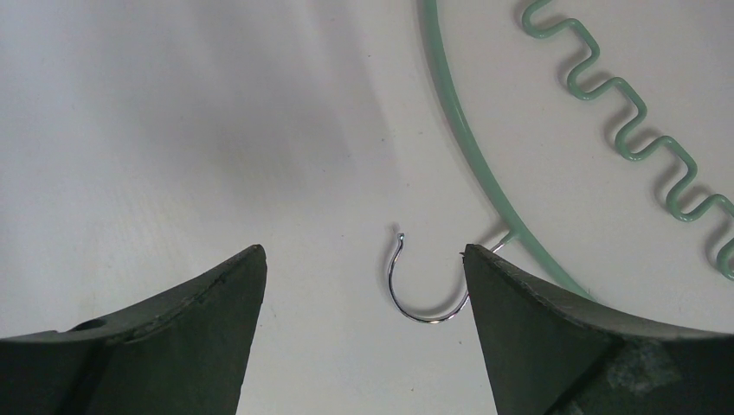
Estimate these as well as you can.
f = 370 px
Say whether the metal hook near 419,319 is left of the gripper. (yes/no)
no

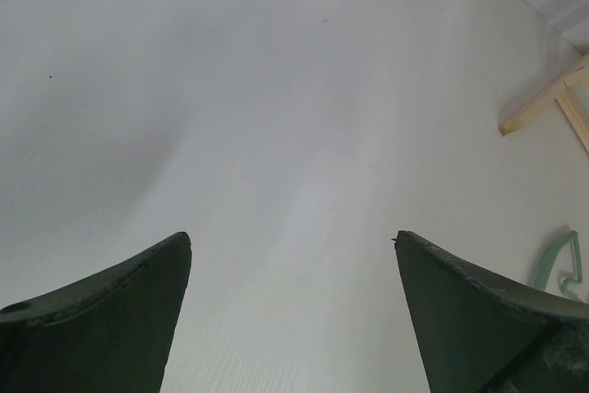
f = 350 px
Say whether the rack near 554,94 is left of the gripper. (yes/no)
no

